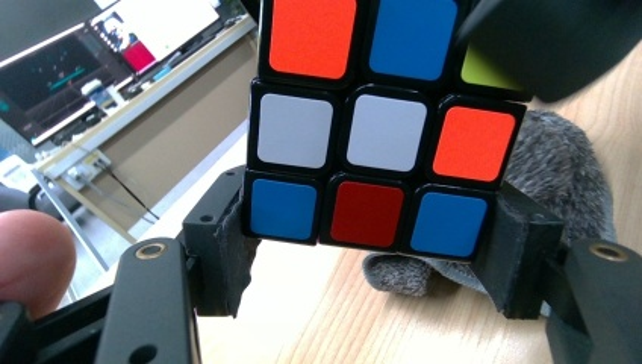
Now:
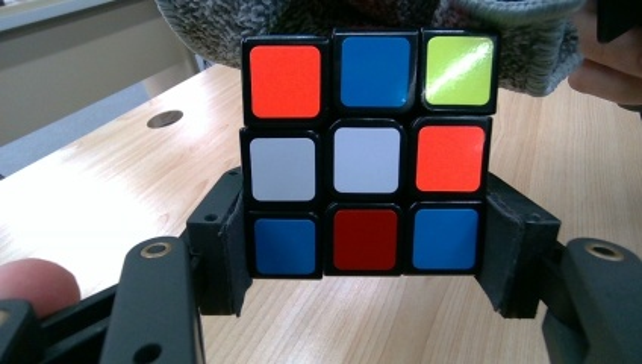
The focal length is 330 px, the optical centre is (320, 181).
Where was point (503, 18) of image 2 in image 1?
moved
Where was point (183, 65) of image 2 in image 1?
hidden
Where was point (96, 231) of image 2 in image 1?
hidden
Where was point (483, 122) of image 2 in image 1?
moved
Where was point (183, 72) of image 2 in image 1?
hidden
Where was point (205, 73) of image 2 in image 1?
hidden
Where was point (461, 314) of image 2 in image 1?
hidden
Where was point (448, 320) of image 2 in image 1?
hidden
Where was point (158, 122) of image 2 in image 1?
hidden
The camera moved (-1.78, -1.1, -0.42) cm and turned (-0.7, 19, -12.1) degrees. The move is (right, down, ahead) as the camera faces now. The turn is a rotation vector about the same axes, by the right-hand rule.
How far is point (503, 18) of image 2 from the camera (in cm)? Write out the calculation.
Same point in image 1: it moved, so can't triangulate
Depth ~ 7.4 cm
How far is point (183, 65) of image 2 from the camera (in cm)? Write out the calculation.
Same point in image 1: hidden, so can't triangulate
Depth ~ 176.6 cm
